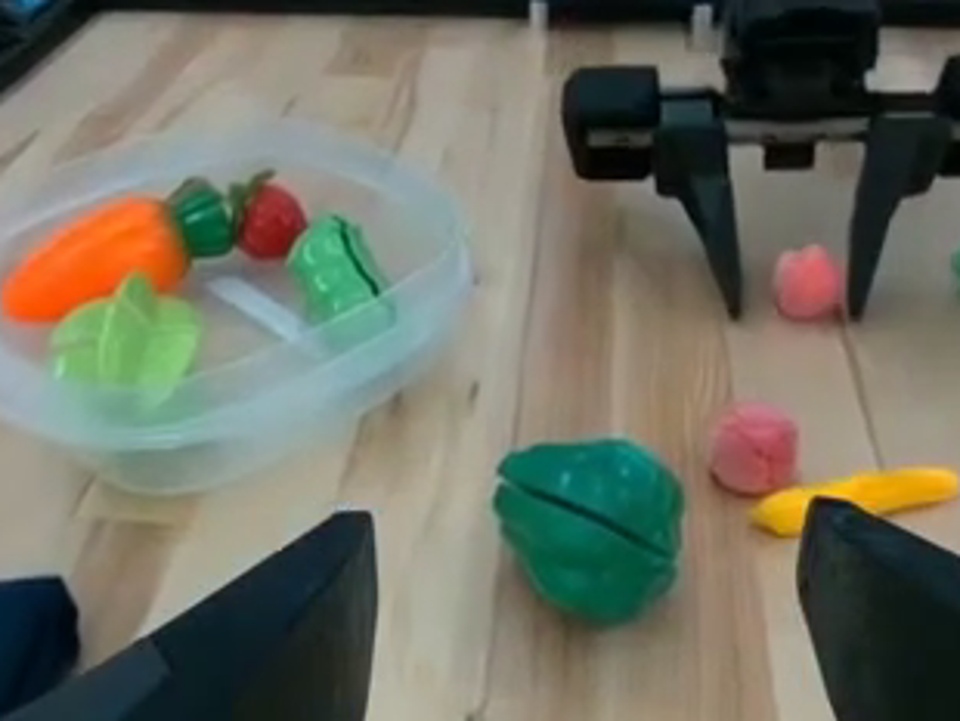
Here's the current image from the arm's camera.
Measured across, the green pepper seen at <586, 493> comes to 2 inches.
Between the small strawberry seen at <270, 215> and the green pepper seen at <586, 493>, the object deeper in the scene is the small strawberry.
